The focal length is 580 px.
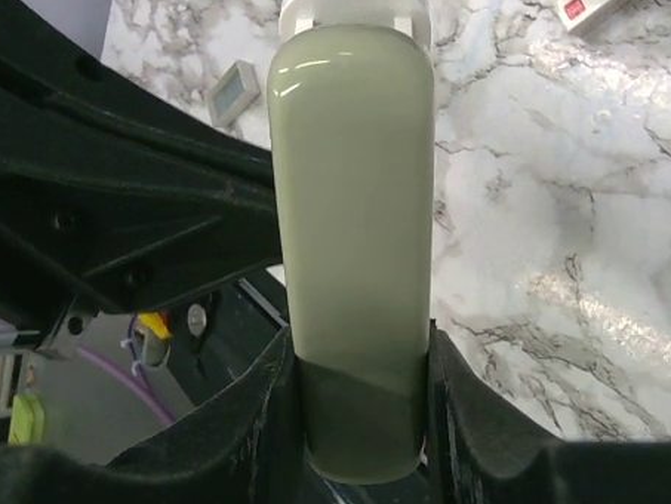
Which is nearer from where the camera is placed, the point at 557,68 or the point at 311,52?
the point at 311,52

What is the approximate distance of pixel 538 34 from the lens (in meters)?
0.293

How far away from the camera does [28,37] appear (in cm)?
15.5

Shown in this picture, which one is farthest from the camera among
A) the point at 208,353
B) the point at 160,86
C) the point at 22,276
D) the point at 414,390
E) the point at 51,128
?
the point at 160,86

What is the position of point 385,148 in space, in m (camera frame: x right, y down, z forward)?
(0.009, -0.017, 0.099)

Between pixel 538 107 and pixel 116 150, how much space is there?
21.7cm

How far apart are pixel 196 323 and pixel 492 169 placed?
323 millimetres

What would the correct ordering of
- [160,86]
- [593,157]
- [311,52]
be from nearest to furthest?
[311,52] < [593,157] < [160,86]

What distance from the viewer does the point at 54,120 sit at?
151 mm

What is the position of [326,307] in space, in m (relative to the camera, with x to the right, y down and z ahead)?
(-0.002, 0.011, 0.113)

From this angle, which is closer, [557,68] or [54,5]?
[557,68]

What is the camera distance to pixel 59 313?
187mm

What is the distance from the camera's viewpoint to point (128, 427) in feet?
2.100

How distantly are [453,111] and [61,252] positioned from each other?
0.233 meters

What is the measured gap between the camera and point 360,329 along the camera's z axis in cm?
11.5

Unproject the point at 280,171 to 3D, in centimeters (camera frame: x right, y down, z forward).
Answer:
(-0.9, -1.4, 10.4)

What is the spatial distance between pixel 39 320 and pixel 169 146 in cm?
7.0

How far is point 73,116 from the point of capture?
0.518 ft

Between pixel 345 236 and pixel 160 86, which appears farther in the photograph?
pixel 160 86

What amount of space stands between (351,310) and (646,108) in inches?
8.31

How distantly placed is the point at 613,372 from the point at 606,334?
0.018 m

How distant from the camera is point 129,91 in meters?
0.165

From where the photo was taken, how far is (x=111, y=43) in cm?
68.5
